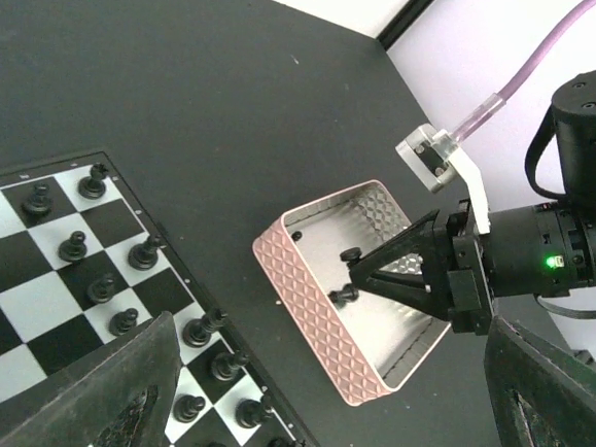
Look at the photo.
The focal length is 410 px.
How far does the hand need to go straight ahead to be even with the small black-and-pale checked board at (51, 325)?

approx. 101 millimeters

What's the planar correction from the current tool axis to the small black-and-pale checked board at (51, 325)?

left by 162 millimeters, down by 91 millimeters

